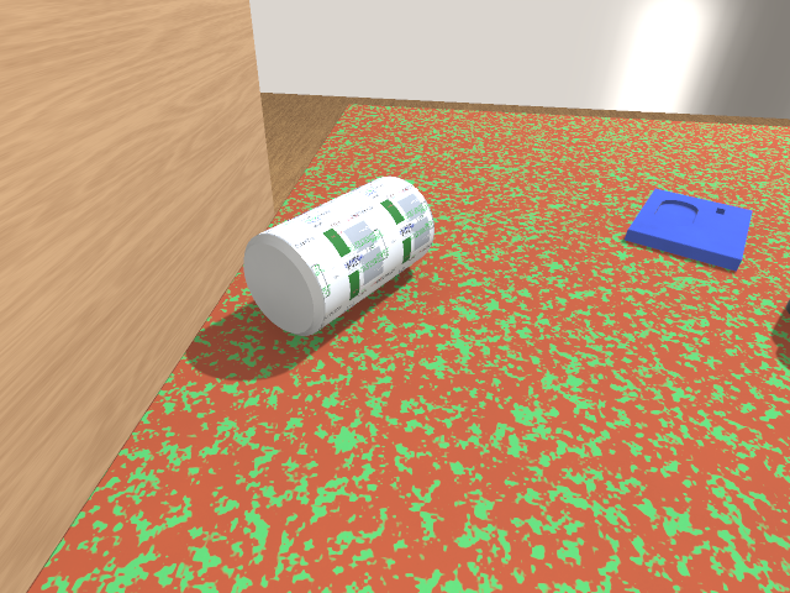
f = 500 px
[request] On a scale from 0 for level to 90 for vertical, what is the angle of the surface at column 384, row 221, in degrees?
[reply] 44°
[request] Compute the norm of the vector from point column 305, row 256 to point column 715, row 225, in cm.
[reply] 36 cm
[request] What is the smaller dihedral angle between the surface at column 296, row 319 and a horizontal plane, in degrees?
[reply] 90°
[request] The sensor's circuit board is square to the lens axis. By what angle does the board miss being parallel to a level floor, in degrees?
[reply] 55°
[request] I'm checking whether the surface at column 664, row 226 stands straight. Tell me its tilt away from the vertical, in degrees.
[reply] 83°
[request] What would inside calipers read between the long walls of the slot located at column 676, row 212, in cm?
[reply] 3 cm
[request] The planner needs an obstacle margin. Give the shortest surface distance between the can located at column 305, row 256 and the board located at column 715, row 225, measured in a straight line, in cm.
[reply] 18 cm
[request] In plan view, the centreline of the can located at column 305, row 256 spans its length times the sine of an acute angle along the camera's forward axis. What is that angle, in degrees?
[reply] 54°
